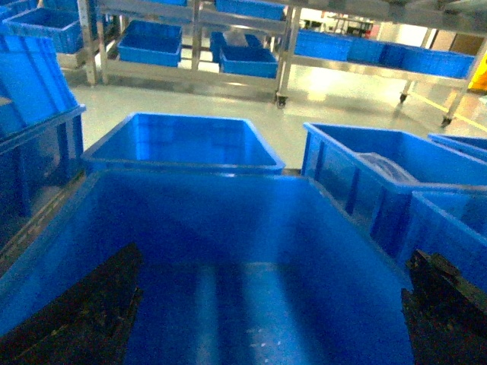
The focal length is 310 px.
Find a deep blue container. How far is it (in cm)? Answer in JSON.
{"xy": [160, 142], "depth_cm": 85.4}
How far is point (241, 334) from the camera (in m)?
0.393
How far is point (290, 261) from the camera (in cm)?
50.9
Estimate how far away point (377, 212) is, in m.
0.541
